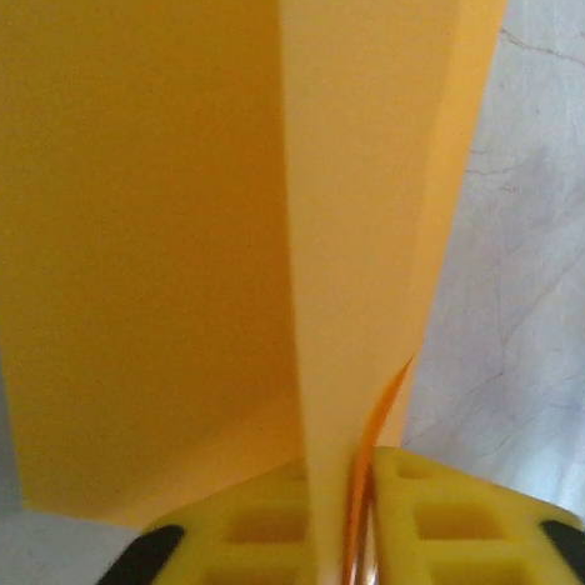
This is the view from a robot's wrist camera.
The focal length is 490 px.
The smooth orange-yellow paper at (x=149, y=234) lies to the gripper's left.
